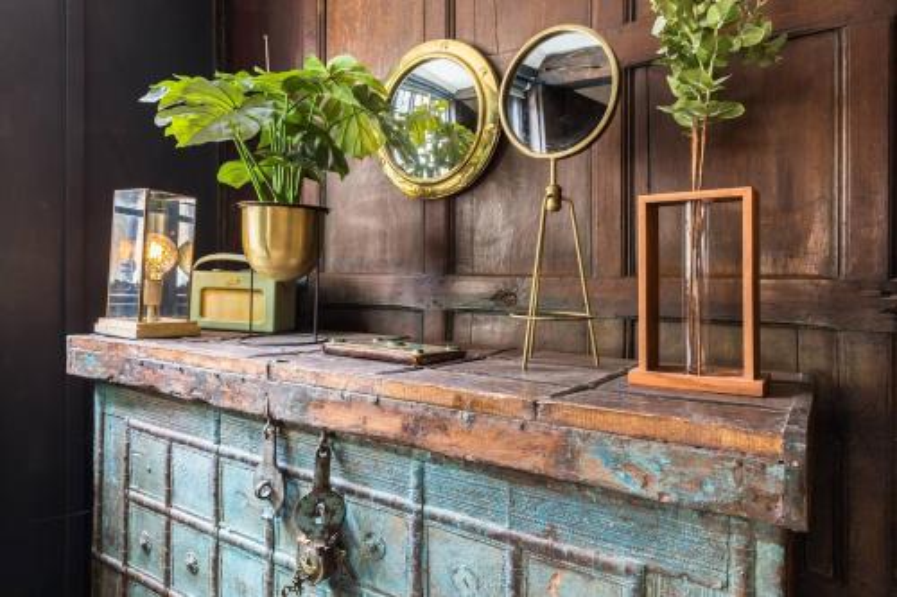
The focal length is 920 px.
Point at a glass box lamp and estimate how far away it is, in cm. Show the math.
Location: (149, 266)
Edges: (142, 337), (155, 190)
Apparent size = √((155 − 142)² + (337 − 190)²) = 148 px
Real size ≈ 28.3 cm
Depth = focal length × real size / apparent size = 920 × 28.3 / 148 = 175.9 cm
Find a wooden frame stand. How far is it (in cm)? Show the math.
Location: (653, 289)
Edges: (696, 190), (700, 389)
Apparent size = √((700 − 696)² + (389 − 190)²) = 199 px
Real size ≈ 27.0 cm
Depth = focal length × real size / apparent size = 920 × 27.0 / 199 = 124.8 cm
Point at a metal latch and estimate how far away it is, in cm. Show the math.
Location: (318, 526)
Edges: (298, 594), (327, 434)
Apparent size = √((327 − 298)² + (594 − 434)²) = 163 px
Real size ≈ 24.3 cm
Depth = focal length × real size / apparent size = 920 × 24.3 / 163 = 137.2 cm
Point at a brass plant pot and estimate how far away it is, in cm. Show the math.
Location: (280, 237)
Edges: (241, 217), (316, 257)
Apparent size = √((316 − 241)² + (257 − 217)²) = 85 px
Real size ≈ 15.3 cm
Depth = focal length × real size / apparent size = 920 × 15.3 / 85 = 165.6 cm
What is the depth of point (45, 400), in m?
1.977
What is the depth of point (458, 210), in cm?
177.5
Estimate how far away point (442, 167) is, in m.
1.759
